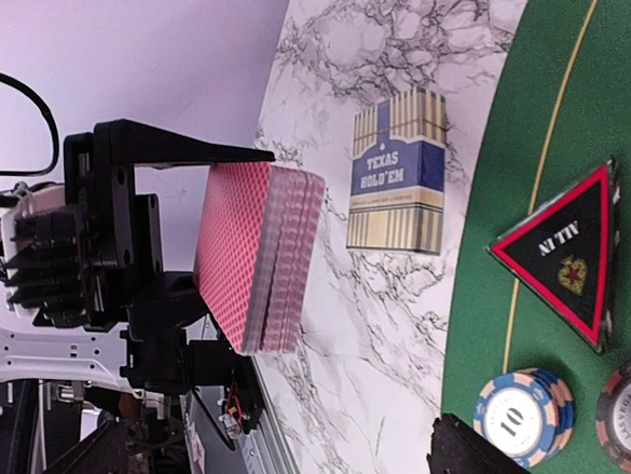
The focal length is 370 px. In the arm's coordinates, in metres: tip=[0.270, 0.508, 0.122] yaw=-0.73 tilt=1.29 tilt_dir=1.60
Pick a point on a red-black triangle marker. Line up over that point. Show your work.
Red-black triangle marker: at (560, 251)
Where the gripper would land: (487, 407)
Error right in the image ≈ 0.041 m
Error up in the image ≈ 0.054 m
Image right, in the arm's axes = (cos(yaw), sin(yaw)) = (cos(-0.73), sin(-0.73)) = (0.745, -0.667)
Image up, in the arm's axes = (-sin(yaw), cos(yaw)) = (0.667, 0.745)
Move = error right × image right + error up × image up = 0.041 × (0.745, -0.667) + 0.054 × (0.667, 0.745) = (0.067, 0.013) m
New position = tip + move = (0.270, 0.508) + (0.067, 0.013) = (0.337, 0.521) m
Length of the move = √(0.067² + 0.013²) = 0.068 m
Lined up to begin with (within 0.02 m)? 0.068 ≥ 0.02, so no
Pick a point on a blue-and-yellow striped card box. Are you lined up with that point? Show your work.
Blue-and-yellow striped card box: at (399, 137)
Where the gripper would land: (487, 407)
Error right in the image ≈ -0.026 m
Error up in the image ≈ 0.140 m
Image right, in the arm's axes = (cos(yaw), sin(yaw)) = (cos(-0.73), sin(-0.73)) = (0.745, -0.667)
Image up, in the arm's axes = (-sin(yaw), cos(yaw)) = (0.667, 0.745)
Move = error right × image right + error up × image up = -0.026 × (0.745, -0.667) + 0.140 × (0.667, 0.745) = (0.074, 0.122) m
New position = tip + move = (0.270, 0.508) + (0.074, 0.122) = (0.344, 0.630) m
Length of the move = √(0.074² + 0.122²) = 0.143 m
Lined up (within 0.02 m)? 0.143 ≥ 0.02, so no
